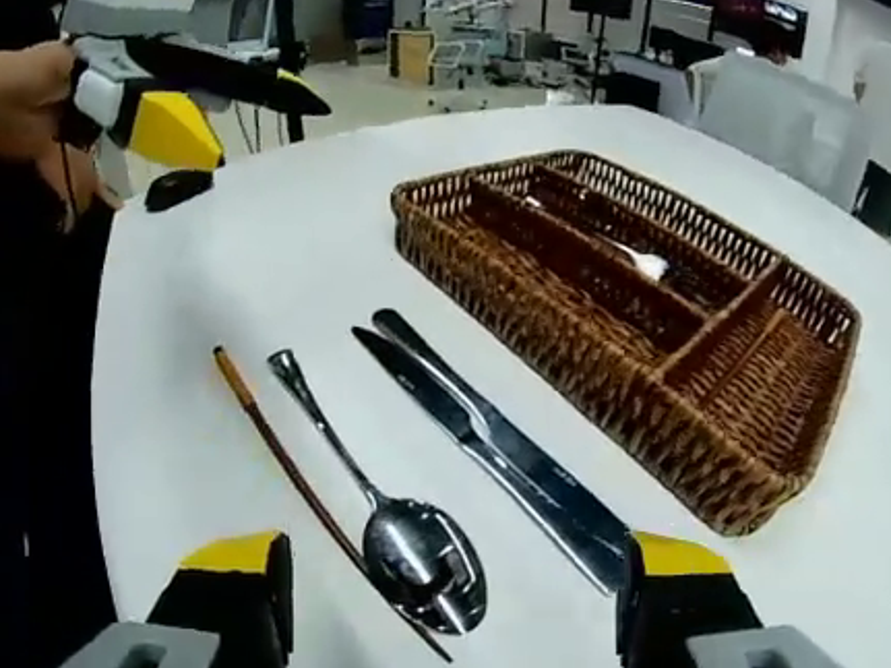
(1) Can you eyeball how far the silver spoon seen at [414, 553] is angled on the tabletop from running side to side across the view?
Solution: 46 deg
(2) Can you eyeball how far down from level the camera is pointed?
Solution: 42 deg
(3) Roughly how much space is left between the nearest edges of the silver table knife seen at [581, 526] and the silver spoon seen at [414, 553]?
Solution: 3.3 cm
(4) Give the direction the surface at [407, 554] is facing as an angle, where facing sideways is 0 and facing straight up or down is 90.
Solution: 88 deg
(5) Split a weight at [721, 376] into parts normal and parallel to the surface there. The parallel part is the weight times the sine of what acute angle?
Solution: 5 deg
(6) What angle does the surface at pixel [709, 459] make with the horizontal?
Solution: 88 deg
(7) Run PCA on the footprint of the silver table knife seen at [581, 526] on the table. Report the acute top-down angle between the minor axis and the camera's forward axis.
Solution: 51 deg
